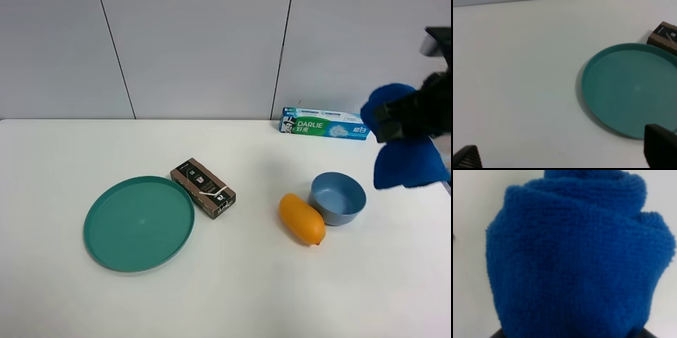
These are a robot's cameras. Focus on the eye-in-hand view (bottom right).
Quick one: depth of the surface at (491,193) (millimetres)?
Answer: 373 millimetres
what depth is the surface at (481,201) at
In millimetres, please.
Answer: 373 millimetres
What's the depth to the surface at (652,176) (millimetres)?
Answer: 356 millimetres
Tell me the distance between the camera and the surface at (460,195). In millimetres, please.
Answer: 375 millimetres
